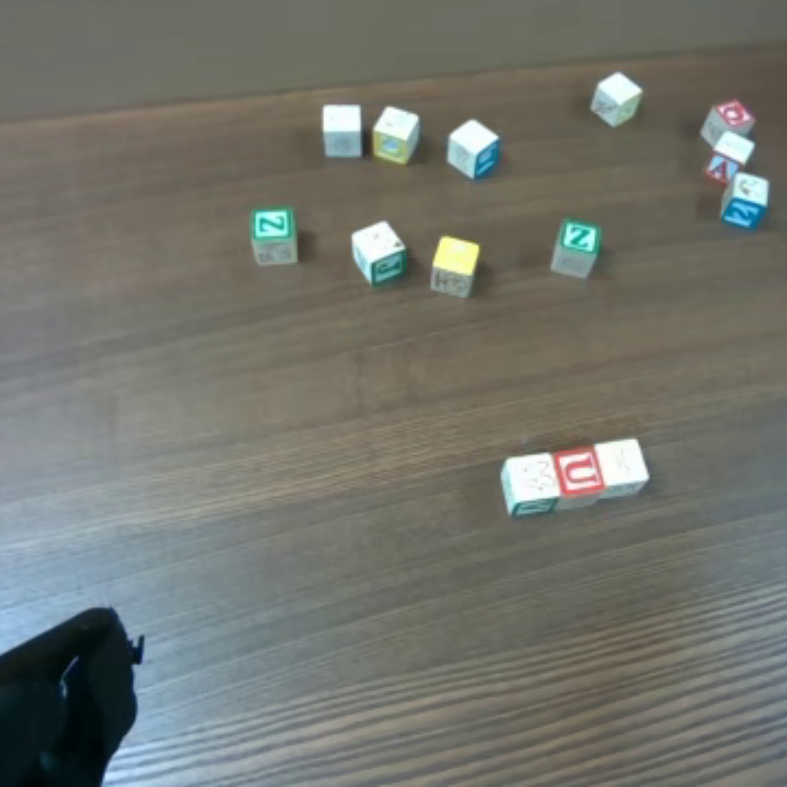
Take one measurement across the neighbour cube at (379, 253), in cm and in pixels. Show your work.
Actual span ≈ 4.0 cm
Edges: (370, 228), (390, 279)
Apparent span = √((390 - 370)² + (279 - 228)²) = 55 px
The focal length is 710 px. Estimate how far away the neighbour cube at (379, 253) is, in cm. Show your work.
Depth = focal length · actual span / apparent span = 710 · 4.0 / 55 = 51.6 cm
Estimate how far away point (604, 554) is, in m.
0.463
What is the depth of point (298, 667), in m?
0.414
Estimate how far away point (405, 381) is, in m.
0.507
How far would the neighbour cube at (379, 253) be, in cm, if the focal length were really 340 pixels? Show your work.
Depth = focal length · actual span / apparent span = 340 · 4.0 / 55 = 24.7 cm
